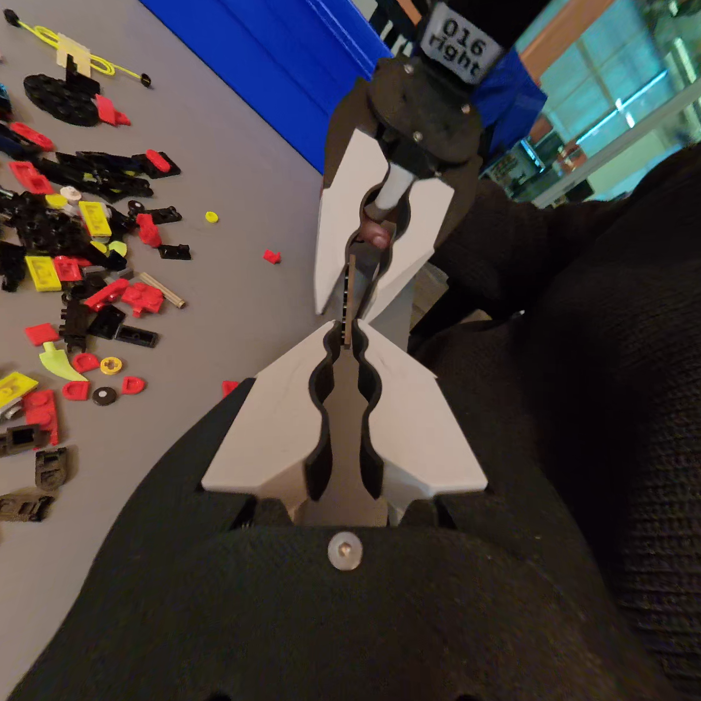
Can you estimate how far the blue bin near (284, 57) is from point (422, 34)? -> approx. 17.2 cm
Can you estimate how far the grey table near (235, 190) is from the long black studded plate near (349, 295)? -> approx. 16.3 cm
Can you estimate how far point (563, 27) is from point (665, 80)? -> approx. 367.8 cm
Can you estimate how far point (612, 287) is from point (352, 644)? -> approx. 25.9 cm
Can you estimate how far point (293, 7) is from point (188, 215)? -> approx. 20.3 cm
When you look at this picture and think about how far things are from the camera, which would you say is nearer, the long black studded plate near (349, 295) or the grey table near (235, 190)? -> the long black studded plate
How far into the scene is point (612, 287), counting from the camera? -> approx. 20.4 cm
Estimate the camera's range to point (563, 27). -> approx. 181.8 cm
